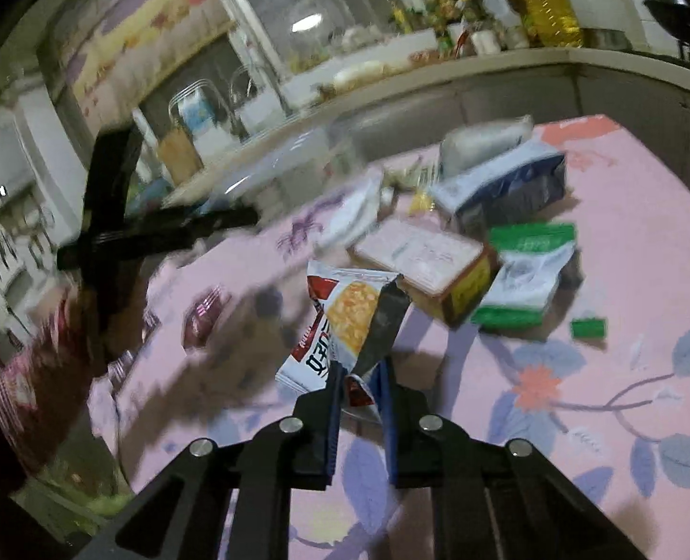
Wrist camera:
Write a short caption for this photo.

A black gripper holds a snack packet over a flowery pink tablecloth with boxes and packets on it.

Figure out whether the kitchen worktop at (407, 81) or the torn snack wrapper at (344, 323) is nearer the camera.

torn snack wrapper

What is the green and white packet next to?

It is next to a box with a pale top and yellowish-brown sides.

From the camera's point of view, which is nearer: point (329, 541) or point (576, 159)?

point (329, 541)

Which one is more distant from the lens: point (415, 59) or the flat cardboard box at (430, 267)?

point (415, 59)

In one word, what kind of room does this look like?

Kitchen

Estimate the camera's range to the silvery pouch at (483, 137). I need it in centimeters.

21.7

